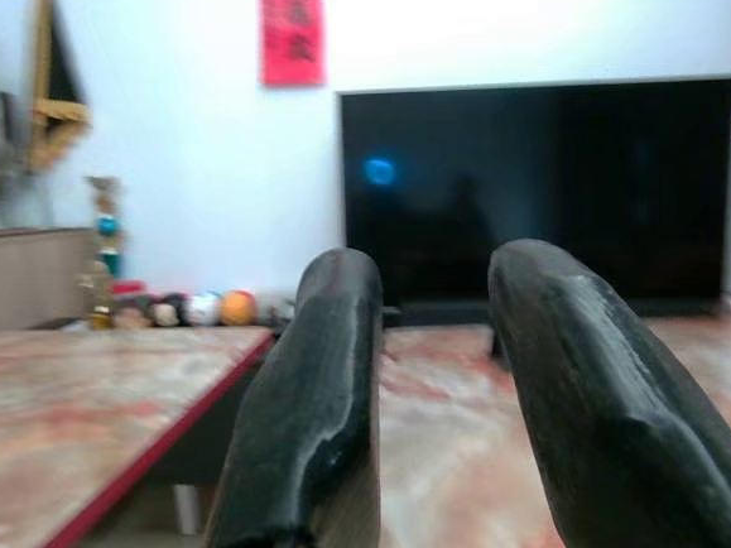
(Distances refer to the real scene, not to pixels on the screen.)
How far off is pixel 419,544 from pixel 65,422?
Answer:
17.1 inches
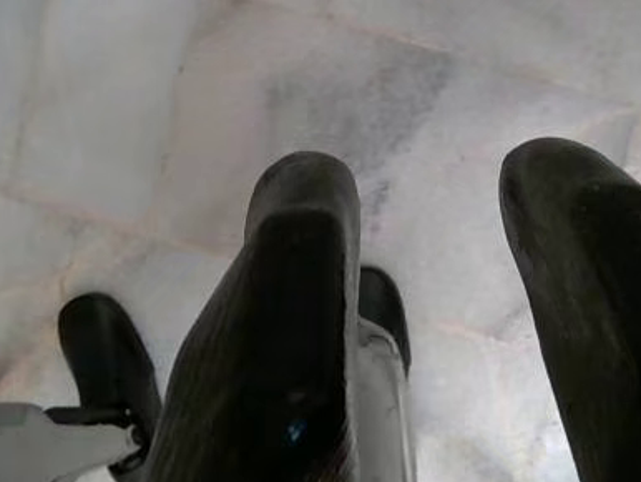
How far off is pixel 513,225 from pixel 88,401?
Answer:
24.3 inches
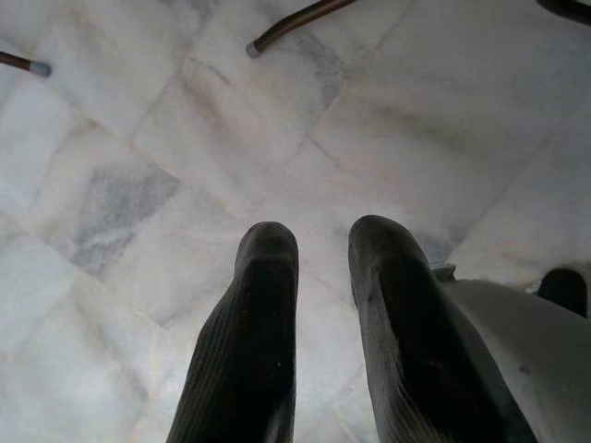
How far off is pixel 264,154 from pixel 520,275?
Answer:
18.3 inches
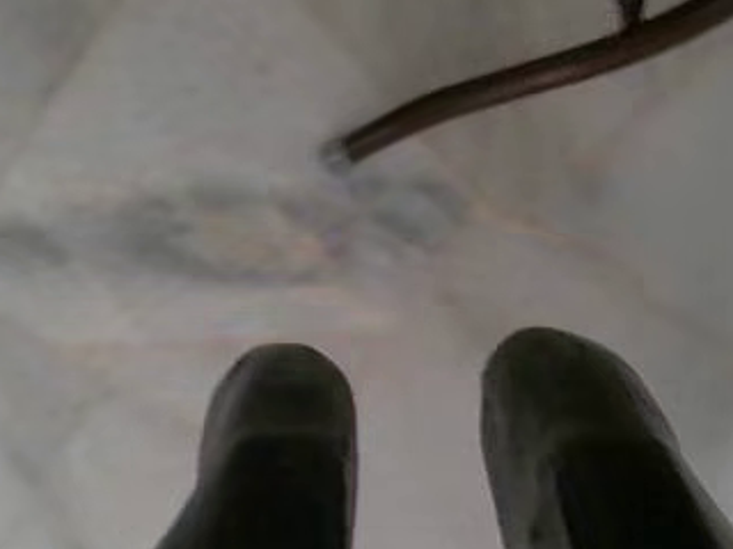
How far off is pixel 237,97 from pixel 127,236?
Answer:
5.1 inches
